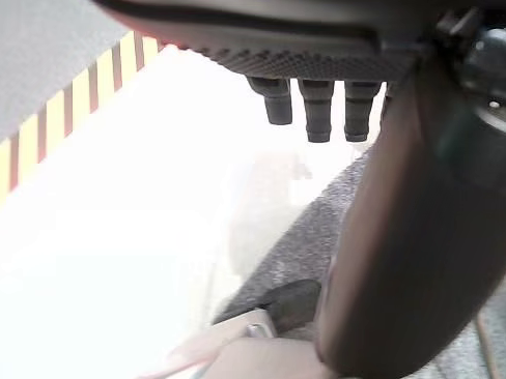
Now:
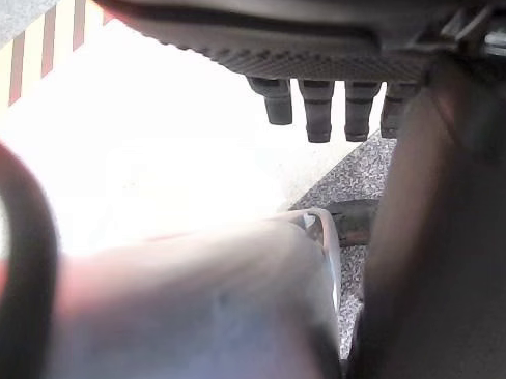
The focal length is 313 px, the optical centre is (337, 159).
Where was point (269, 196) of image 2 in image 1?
[205, 299]
